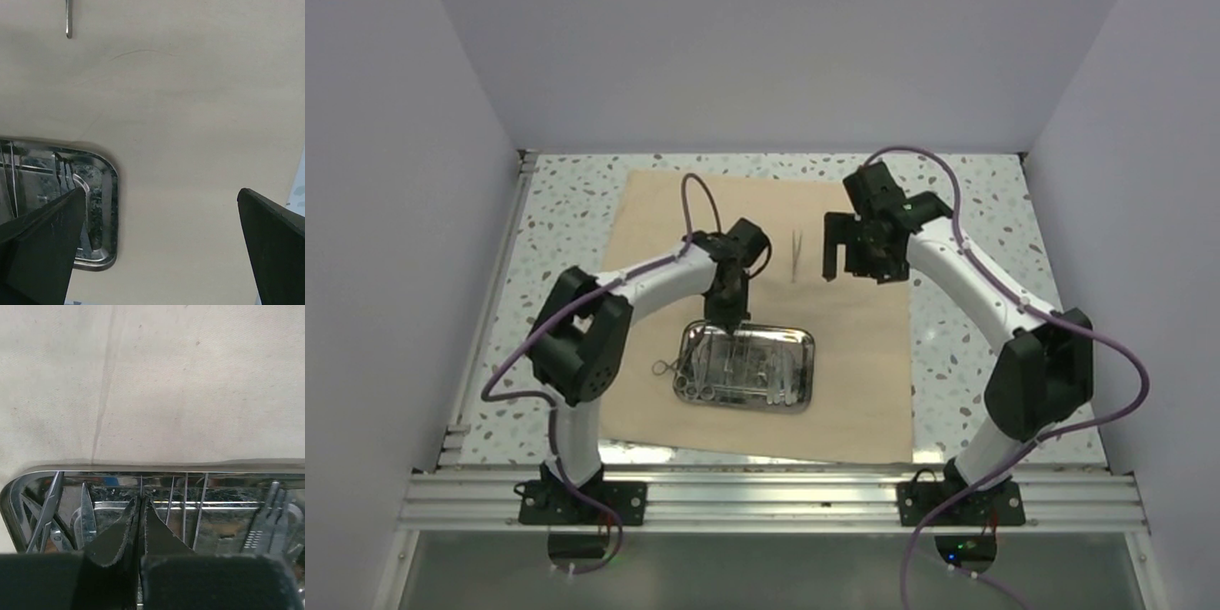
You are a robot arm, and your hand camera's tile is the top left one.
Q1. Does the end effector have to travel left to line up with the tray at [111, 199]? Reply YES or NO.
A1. YES

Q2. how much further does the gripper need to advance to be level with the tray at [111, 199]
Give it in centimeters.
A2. 8.5

